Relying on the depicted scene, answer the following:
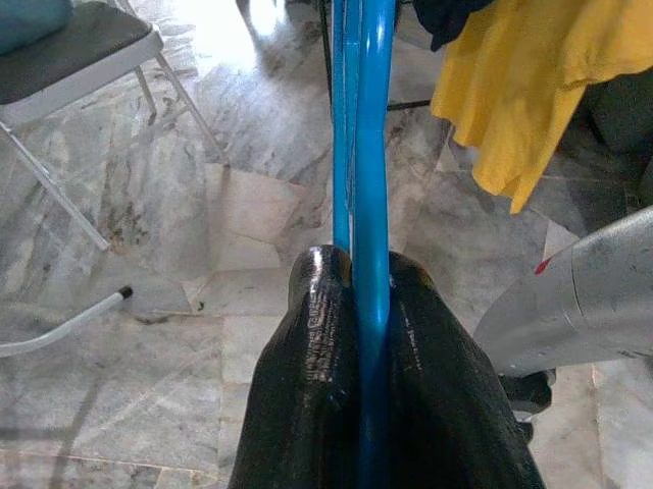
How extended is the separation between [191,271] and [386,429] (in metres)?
0.996

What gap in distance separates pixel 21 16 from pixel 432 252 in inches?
40.28

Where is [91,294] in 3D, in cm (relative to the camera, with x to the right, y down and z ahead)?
(-57.1, 12.0, 98.3)

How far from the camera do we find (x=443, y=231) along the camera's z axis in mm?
998

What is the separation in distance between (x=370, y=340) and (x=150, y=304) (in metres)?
0.992

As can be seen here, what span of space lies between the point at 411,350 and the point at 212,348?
887 millimetres

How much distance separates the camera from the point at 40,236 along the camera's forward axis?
1.100m

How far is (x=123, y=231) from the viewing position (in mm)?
1086

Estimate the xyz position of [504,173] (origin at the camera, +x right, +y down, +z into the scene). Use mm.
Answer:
(365, -149, 869)

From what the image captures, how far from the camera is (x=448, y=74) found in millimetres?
964

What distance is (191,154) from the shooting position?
1243 millimetres

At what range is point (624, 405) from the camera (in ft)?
2.521

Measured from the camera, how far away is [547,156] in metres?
0.741

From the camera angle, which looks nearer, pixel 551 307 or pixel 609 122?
pixel 551 307

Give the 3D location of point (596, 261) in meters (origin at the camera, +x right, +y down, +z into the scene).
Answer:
(0.184, 0.012, 0.286)

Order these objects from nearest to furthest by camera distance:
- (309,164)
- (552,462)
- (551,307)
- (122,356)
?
(551,307), (552,462), (122,356), (309,164)

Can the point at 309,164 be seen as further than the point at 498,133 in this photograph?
Yes

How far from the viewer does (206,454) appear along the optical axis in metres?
0.768

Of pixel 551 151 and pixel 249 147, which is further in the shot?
pixel 249 147

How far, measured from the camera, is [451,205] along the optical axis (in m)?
1.044

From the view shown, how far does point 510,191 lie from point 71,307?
1.039 metres

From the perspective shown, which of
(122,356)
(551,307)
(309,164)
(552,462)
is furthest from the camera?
(309,164)

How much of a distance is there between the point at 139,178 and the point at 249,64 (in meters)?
0.616
